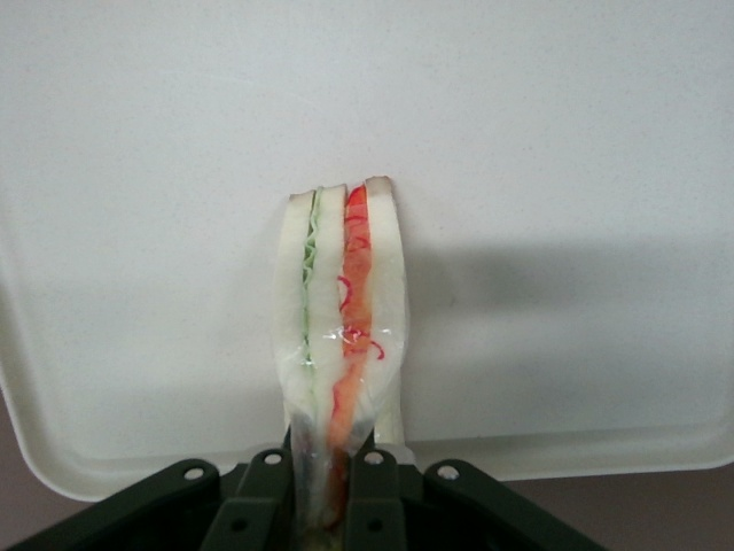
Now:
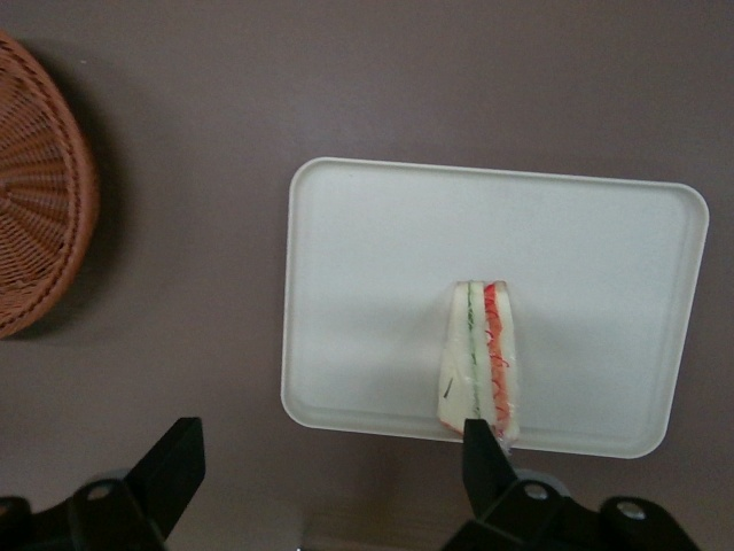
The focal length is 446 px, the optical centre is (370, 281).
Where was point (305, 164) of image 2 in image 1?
out of view
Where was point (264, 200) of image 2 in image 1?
out of view
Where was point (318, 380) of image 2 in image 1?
[91, 414]
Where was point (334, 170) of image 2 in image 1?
out of view
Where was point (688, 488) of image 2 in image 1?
out of view
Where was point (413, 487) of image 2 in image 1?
out of view
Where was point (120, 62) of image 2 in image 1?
out of view
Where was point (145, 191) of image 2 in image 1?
out of view
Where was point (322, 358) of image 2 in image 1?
[86, 373]
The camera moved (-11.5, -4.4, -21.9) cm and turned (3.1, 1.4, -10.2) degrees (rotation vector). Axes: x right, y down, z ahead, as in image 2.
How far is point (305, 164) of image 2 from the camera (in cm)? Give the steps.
Match in image 1: out of view, so can't triangulate
Depth ~ 40.9 cm
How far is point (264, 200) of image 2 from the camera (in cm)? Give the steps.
Match in image 1: out of view, so can't triangulate
Depth ~ 42.7 cm
